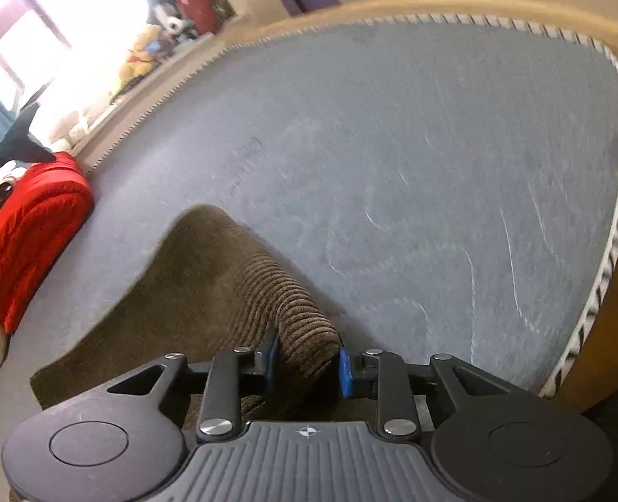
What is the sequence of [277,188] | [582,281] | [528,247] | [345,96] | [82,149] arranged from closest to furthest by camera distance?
[582,281] < [528,247] < [277,188] < [345,96] < [82,149]

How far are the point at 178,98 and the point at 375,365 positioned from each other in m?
1.35

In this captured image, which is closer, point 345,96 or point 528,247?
point 528,247

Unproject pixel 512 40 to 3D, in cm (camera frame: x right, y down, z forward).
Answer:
(36.8, -39.4, 38.1)

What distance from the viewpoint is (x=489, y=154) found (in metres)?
0.26

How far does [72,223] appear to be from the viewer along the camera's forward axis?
0.73m

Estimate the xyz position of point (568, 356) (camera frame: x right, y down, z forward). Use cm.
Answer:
(16.2, 6.3, 13.6)

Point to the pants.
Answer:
[212,284]

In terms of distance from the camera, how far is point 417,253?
0.777 feet

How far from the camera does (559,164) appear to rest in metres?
0.21

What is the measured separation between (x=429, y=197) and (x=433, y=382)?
21.4 cm

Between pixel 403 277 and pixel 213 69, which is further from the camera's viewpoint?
pixel 213 69

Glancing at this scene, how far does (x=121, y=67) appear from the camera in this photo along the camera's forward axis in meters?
1.19

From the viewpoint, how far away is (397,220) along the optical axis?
265mm

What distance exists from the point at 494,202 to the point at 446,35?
0.47 metres

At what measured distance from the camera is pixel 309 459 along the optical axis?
48 mm

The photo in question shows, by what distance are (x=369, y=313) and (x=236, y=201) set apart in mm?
249

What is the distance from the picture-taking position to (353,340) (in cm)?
21.8
